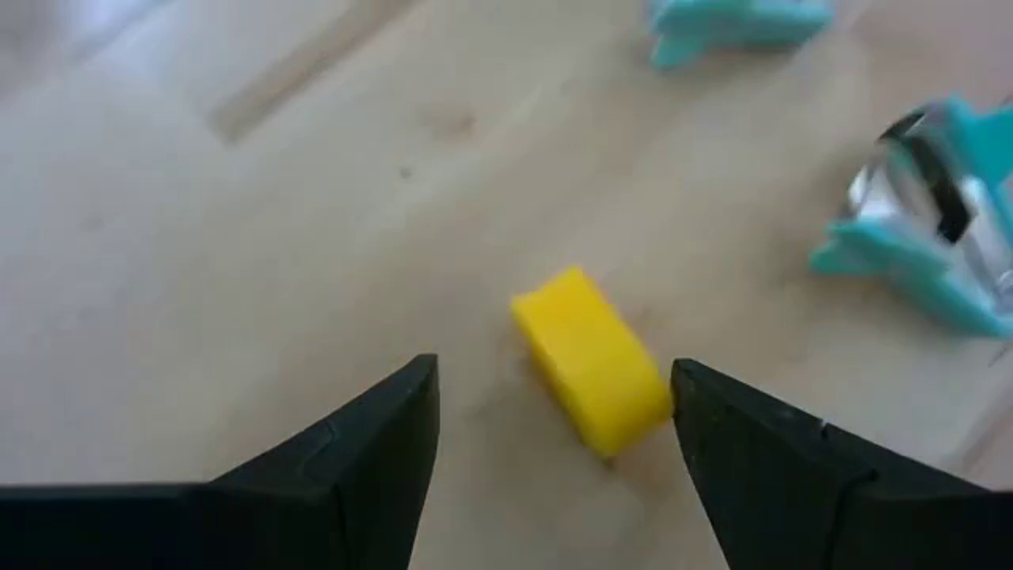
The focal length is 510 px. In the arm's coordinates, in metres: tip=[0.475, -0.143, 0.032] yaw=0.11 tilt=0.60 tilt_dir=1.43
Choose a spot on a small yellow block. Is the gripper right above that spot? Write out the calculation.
Small yellow block: pixel (591, 360)
Spot straight below the gripper: (523, 387)
Error right in the image ≈ 0.013 m
Error up in the image ≈ 0.006 m
Image right, in the arm's axes = (cos(yaw), sin(yaw)) = (cos(0.11), sin(0.11)) = (0.994, 0.110)
Image up, in the arm's axes = (-sin(yaw), cos(yaw)) = (-0.110, 0.994)
Move = error right · image right + error up · image up = 0.013 · (0.994, 0.110) + 0.006 · (-0.110, 0.994) = (0.012, 0.007) m
New position = tip + move = (0.475, -0.143) + (0.012, 0.007) = (0.487, -0.136) m
Length of the move = √(0.012² + 0.007²) = 0.014 m
Lined up (within 0.02 m)? 0.014 < 0.02, so yes
